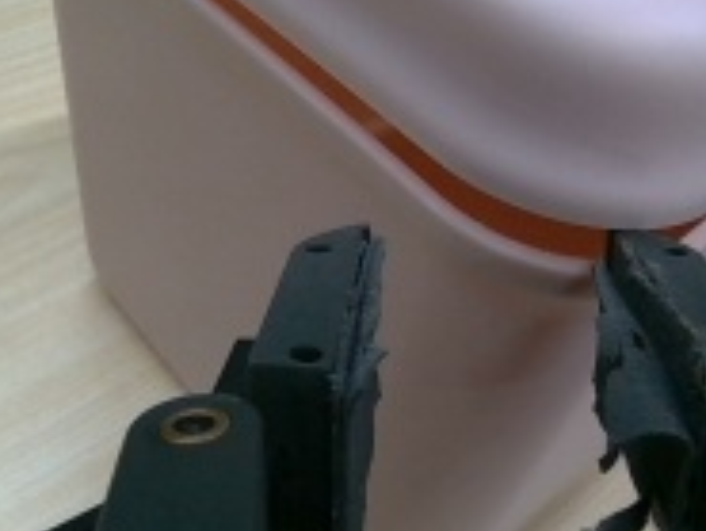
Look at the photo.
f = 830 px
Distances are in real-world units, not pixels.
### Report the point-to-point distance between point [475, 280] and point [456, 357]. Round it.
2 cm

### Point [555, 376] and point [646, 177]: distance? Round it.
4 cm

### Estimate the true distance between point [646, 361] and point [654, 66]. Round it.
3 cm

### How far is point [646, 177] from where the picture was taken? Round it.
9 cm

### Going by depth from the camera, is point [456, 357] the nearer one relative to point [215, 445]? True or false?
False

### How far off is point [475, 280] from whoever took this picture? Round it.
10 cm

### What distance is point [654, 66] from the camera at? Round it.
8 cm

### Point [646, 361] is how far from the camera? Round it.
8 cm

